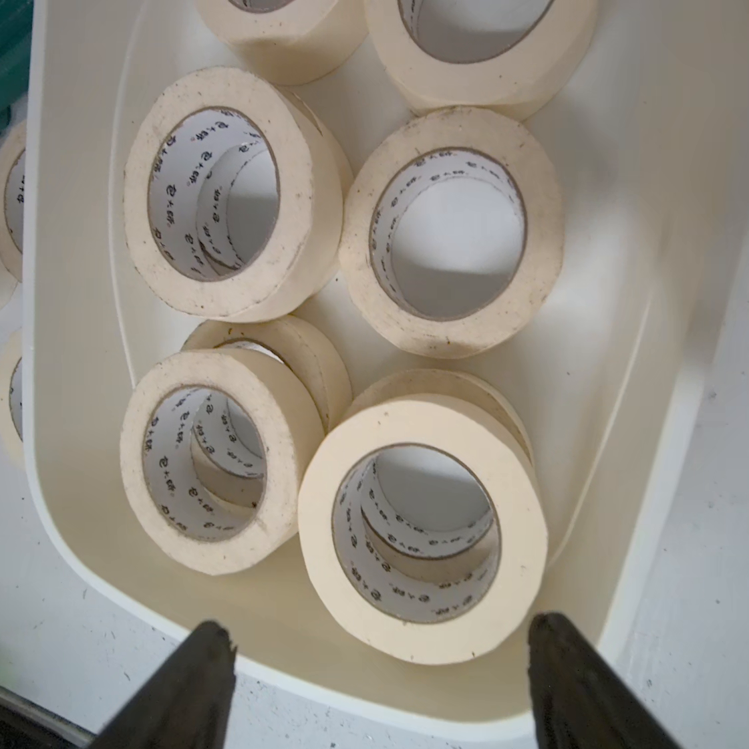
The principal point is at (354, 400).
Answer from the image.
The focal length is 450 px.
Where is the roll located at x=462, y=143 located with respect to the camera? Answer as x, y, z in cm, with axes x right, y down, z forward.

4.8, -11.7, 22.5

